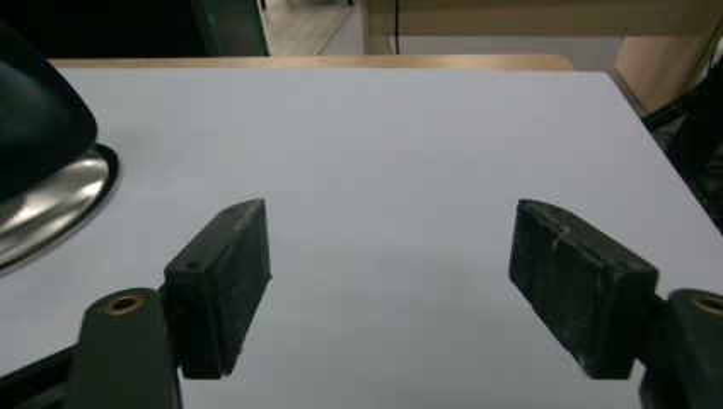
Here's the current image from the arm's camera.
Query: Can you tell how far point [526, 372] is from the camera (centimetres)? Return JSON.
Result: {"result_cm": 13.8}
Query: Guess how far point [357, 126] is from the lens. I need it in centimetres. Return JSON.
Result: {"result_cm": 27.9}
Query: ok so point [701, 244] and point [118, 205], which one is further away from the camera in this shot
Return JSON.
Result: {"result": "point [118, 205]"}
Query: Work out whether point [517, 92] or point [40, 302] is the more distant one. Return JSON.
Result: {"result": "point [517, 92]"}
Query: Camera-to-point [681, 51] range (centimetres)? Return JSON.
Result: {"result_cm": 140.4}
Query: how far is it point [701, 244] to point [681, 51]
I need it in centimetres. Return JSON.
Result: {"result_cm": 173.0}
